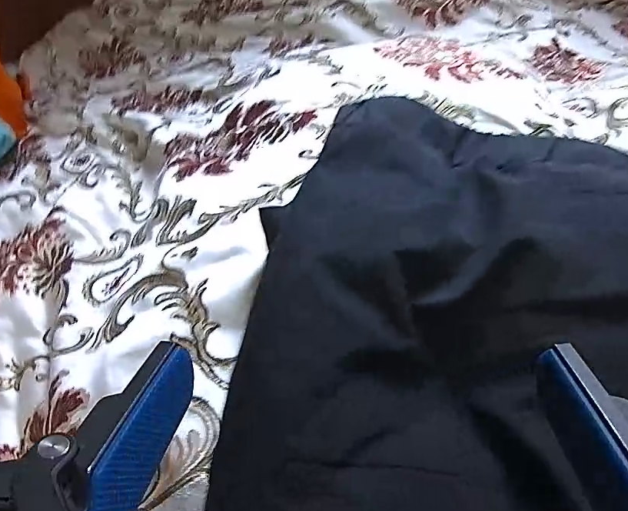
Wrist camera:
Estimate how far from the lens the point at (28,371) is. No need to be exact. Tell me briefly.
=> The estimated depth of the point at (28,371) from the camera is 35 cm.
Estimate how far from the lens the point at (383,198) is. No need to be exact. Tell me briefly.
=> The estimated depth of the point at (383,198) from the camera is 21 cm.
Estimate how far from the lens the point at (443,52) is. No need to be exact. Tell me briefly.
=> The estimated depth of the point at (443,52) from the camera is 56 cm.
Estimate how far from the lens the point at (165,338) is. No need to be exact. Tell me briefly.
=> The estimated depth of the point at (165,338) from the camera is 27 cm.
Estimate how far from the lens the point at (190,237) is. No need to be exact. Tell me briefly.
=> The estimated depth of the point at (190,237) from the camera is 35 cm.
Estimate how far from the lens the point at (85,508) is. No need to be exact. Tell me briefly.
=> The estimated depth of the point at (85,508) from the camera is 7 cm.
